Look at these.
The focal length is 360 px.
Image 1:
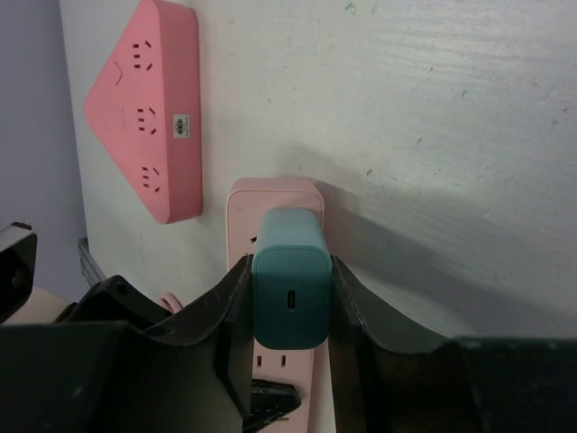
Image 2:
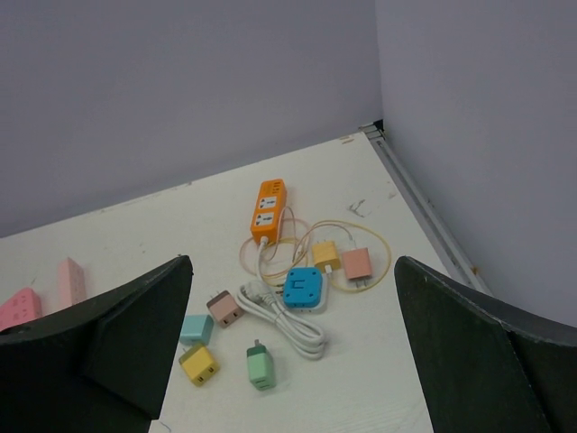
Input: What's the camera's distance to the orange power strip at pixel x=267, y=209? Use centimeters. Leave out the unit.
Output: 67.6
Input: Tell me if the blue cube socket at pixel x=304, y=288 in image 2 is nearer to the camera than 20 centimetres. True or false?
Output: False
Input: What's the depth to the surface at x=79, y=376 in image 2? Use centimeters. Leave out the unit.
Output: 7.4
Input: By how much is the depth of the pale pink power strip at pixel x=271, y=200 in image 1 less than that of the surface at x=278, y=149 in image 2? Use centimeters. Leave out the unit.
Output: 73.9
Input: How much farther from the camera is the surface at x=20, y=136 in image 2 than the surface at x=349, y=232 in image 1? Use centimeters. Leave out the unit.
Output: 60.5
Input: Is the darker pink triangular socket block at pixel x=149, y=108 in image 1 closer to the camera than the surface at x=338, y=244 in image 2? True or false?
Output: True
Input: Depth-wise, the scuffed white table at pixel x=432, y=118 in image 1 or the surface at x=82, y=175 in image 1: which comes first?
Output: scuffed white table at pixel x=432, y=118 in image 1
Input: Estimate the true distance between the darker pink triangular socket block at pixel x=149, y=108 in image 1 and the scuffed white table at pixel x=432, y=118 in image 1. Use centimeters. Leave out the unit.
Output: 19.1
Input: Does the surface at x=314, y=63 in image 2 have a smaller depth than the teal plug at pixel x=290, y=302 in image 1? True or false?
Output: False
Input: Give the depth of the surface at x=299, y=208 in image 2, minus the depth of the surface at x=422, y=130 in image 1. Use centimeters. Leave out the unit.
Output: 57.5
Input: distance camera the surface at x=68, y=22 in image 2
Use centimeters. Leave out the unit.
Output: 65.0
